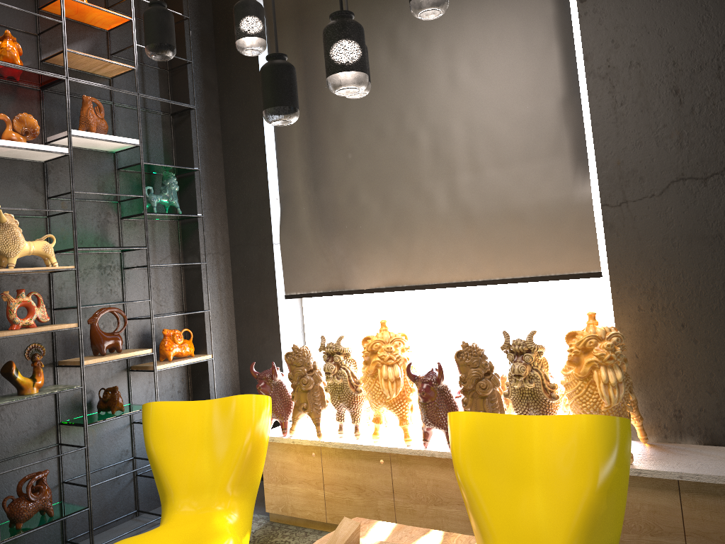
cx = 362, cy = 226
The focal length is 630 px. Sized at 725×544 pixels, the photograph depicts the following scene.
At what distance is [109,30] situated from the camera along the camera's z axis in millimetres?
4278

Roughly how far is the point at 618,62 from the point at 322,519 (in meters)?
2.89

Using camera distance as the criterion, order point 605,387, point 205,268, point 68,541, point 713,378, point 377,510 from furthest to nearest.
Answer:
point 205,268 > point 68,541 > point 377,510 > point 713,378 > point 605,387

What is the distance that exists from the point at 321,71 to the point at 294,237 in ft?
3.83

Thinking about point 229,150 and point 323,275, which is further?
point 229,150

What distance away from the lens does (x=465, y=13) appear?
3746mm

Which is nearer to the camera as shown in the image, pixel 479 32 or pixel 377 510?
pixel 377 510

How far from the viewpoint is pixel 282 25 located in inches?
178

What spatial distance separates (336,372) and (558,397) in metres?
1.19

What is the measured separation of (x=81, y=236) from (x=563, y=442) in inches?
123

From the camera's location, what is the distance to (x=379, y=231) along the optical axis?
403 cm

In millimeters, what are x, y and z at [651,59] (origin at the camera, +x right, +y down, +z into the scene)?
(1377, -797, 2981)

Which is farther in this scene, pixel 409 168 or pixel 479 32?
pixel 409 168

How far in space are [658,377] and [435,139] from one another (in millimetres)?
1804

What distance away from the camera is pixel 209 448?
3.06 meters

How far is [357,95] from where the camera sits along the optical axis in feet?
90.0

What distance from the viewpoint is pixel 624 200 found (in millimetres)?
3037

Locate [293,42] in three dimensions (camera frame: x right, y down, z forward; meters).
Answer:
(-0.49, -1.32, 4.47)

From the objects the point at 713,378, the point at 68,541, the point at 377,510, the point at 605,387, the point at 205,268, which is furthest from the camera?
the point at 205,268

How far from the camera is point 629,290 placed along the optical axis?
9.91 feet

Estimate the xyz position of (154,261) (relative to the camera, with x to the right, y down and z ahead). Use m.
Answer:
(-1.46, 0.24, 4.41)

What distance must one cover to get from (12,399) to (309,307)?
2050 millimetres

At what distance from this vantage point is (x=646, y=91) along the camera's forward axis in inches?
118
